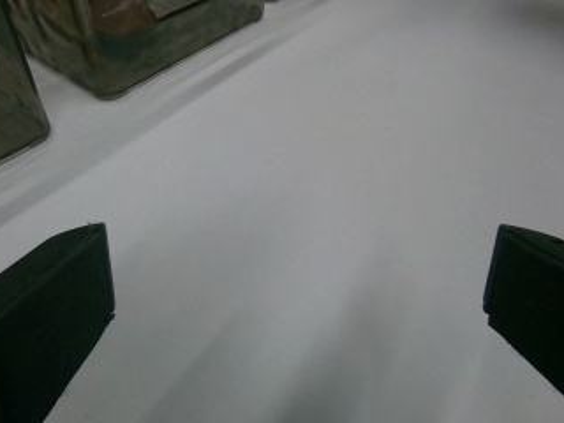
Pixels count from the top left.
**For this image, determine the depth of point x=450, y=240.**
0.177 meters

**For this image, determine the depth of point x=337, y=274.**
0.157 meters

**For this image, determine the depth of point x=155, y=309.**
0.137 meters

